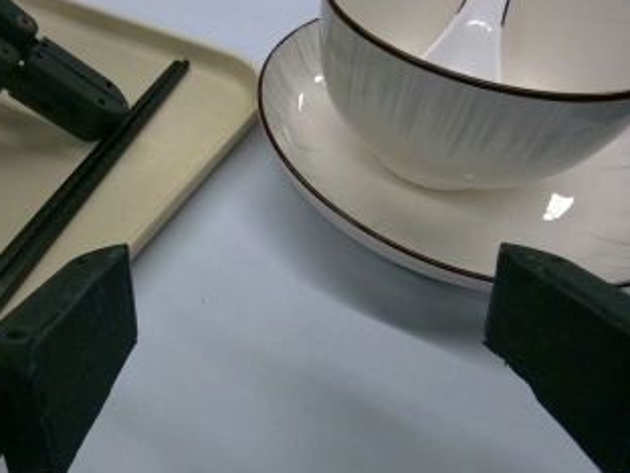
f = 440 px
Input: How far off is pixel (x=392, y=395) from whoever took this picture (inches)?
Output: about 5.3 in
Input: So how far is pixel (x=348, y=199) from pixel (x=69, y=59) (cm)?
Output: about 12.7 cm
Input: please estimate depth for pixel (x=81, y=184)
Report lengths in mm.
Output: about 165 mm
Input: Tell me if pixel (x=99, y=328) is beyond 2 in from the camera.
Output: yes
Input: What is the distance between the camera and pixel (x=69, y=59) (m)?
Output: about 0.171 m
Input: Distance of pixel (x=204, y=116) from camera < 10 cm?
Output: no
